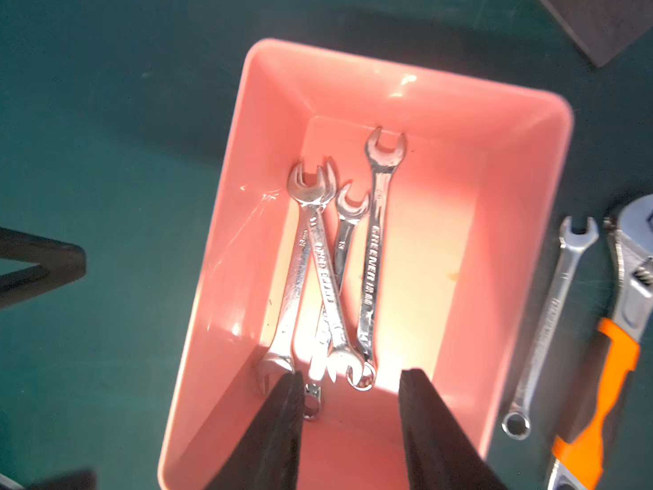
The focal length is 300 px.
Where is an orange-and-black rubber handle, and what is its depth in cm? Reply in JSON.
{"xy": [593, 408], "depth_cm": 19.7}
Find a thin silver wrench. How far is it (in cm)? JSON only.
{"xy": [575, 242], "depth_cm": 20.4}
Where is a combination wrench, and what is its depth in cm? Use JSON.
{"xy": [314, 197], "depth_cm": 22.8}
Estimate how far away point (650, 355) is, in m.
0.203
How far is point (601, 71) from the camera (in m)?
0.205
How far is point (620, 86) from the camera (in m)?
0.204
